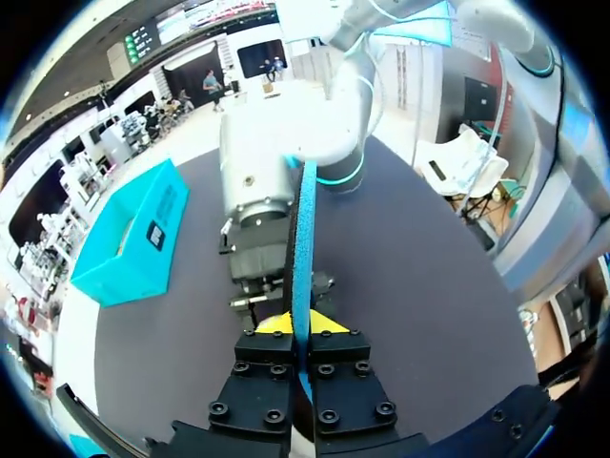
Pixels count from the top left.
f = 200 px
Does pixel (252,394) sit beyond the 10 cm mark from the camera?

no

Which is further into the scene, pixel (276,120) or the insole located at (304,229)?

pixel (276,120)

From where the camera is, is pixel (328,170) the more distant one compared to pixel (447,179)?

no

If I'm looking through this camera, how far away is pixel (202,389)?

21.6 cm

